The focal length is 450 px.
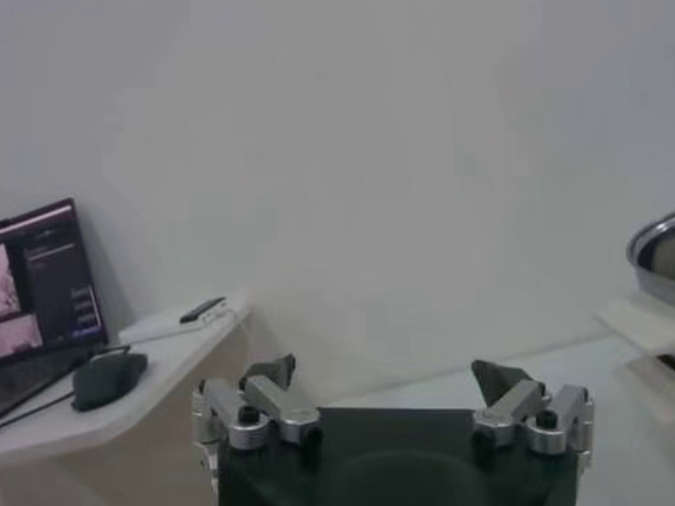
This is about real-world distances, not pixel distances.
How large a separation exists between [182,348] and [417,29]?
55.3cm

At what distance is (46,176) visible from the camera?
806mm

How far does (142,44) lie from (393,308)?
0.573 metres

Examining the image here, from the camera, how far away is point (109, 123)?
76.3 centimetres

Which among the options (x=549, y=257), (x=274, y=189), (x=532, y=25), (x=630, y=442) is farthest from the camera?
(x=274, y=189)

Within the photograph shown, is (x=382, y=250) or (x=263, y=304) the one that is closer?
(x=382, y=250)

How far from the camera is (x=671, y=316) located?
292mm

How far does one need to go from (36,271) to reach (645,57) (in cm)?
101.0

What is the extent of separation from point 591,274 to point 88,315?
0.820 metres

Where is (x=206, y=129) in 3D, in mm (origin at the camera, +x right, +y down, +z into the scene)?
(-206, -195, 732)

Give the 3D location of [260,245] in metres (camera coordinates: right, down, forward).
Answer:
(-0.125, -0.012, 0.752)

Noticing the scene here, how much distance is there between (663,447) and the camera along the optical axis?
1.420 ft

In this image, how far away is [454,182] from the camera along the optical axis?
669 millimetres

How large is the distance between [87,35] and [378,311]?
63.9cm

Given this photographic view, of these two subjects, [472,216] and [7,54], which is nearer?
[472,216]

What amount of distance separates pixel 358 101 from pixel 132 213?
1.392 feet

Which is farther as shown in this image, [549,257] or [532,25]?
[549,257]

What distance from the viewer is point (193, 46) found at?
0.708 metres

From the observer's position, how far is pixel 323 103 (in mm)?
686

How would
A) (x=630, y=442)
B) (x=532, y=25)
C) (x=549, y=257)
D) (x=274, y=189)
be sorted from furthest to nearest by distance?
(x=274, y=189)
(x=549, y=257)
(x=532, y=25)
(x=630, y=442)

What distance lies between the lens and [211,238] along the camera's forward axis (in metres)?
0.767

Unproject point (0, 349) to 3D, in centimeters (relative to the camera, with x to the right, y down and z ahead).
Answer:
(-59.9, 17.3, 84.0)

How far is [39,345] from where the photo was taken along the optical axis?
81.8 centimetres
